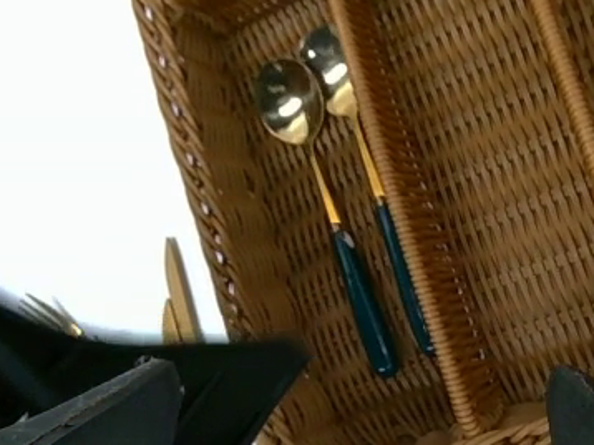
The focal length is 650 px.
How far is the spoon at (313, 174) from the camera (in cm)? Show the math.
Real size ≈ 17.6 cm
Opposite edges: (275, 60), (380, 375)
Size in pixels = √((380 − 275)² + (375 − 60)²) = 332 px
Depth = focal length × real size ÷ size in pixels = 650 × 17.6 ÷ 332 = 34.5 cm
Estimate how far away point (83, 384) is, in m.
0.19
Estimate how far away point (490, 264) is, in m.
0.33
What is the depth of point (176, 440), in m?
0.21
